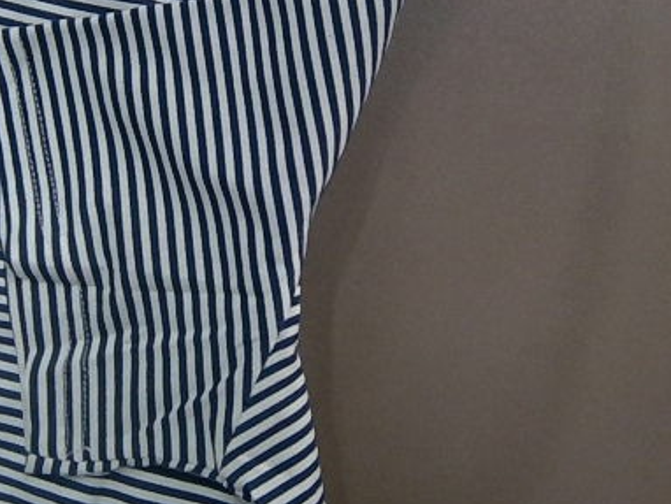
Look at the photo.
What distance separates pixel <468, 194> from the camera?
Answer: Close to 29.0cm.
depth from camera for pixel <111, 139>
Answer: Estimated at 29.5cm.
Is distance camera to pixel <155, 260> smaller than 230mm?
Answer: No.
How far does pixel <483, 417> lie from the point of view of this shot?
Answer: About 29.1cm.
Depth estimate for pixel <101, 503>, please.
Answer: 29.4cm.
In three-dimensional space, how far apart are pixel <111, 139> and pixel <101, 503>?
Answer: Approximately 13.2cm.
